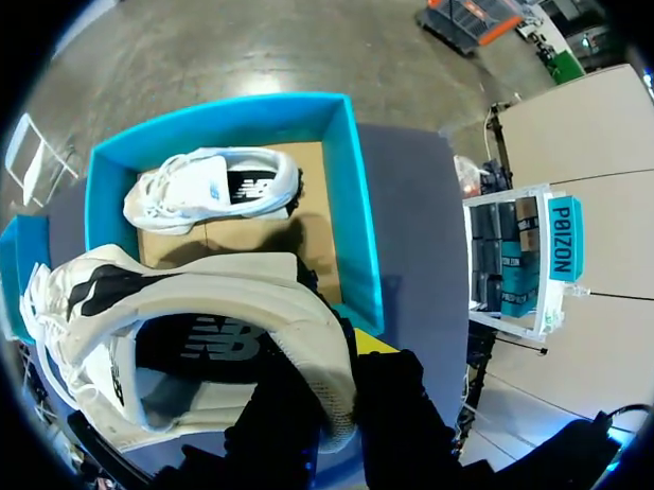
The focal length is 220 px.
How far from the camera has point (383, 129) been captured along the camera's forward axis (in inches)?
15.78

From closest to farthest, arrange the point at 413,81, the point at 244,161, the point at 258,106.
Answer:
the point at 258,106
the point at 244,161
the point at 413,81

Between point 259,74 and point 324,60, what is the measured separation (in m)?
0.470

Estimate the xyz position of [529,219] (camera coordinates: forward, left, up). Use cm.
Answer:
(78.8, -103.2, 14.0)

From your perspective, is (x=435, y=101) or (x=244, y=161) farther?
(x=435, y=101)

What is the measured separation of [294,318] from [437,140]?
52.0 cm

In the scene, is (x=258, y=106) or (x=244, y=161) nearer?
(x=258, y=106)

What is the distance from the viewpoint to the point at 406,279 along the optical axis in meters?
0.408

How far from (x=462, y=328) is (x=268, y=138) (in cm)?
58.0

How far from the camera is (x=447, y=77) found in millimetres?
1426

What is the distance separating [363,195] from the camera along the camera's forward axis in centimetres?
23.8

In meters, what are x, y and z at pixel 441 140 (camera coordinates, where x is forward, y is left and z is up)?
(0.436, -0.266, 0.249)

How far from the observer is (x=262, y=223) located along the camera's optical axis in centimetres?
34.5

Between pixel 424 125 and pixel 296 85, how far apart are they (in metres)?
0.931

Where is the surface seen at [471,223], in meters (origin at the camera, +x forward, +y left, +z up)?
(1.213, -0.920, 0.144)

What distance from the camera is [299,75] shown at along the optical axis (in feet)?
3.712

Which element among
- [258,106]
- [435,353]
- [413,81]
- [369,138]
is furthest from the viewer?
[413,81]

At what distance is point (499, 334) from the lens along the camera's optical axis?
4.037 feet

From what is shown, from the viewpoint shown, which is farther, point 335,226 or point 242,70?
point 242,70

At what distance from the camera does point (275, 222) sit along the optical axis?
0.349m

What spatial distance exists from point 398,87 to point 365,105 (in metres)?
0.385

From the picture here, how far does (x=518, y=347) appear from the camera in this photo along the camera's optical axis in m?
1.043

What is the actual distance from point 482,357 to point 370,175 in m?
1.861
